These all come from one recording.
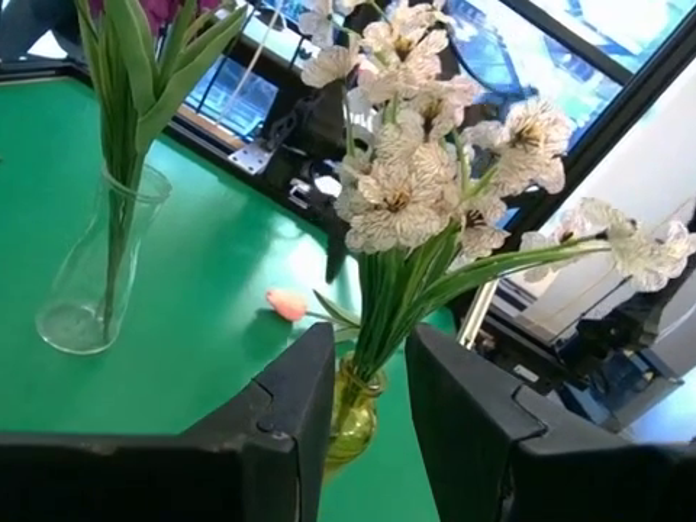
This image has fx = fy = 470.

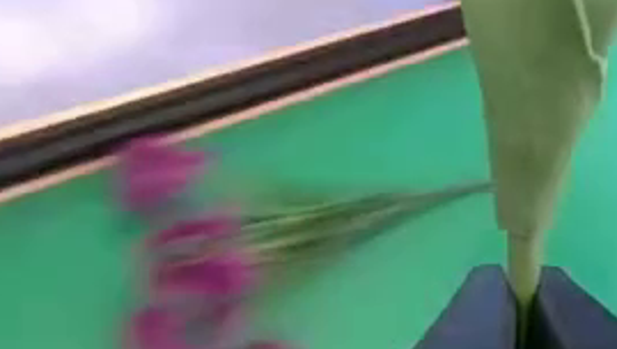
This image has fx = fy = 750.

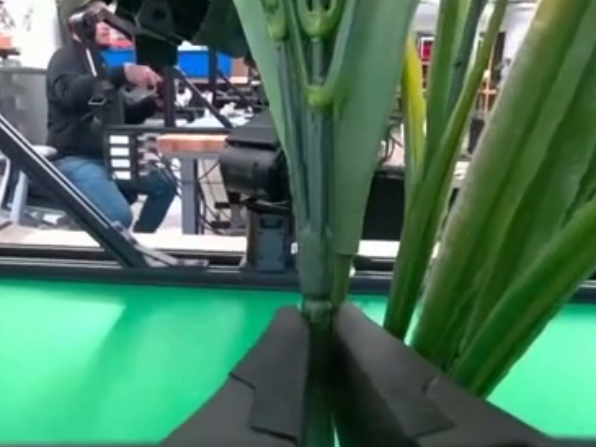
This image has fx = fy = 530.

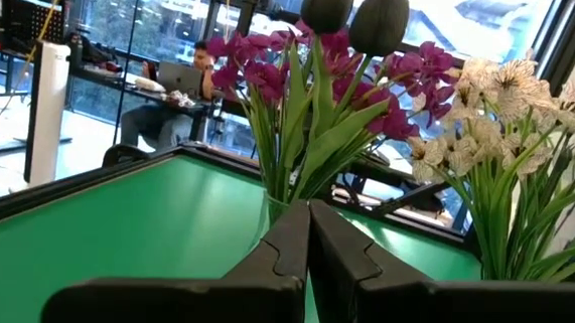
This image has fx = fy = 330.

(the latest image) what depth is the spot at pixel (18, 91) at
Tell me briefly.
133.8 inches from the camera.
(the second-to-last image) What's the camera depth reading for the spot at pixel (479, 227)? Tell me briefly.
Estimated at 3.7 inches.
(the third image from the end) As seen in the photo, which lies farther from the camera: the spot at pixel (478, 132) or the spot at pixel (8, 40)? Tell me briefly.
That would be the spot at pixel (8, 40).
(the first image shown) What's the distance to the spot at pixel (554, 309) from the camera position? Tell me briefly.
It's roughly 140.1 inches from the lens.
